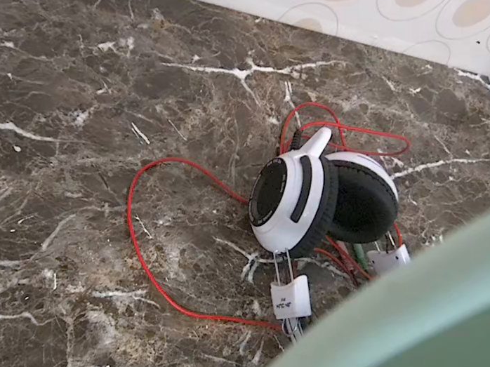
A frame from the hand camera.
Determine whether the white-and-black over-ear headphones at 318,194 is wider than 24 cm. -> no
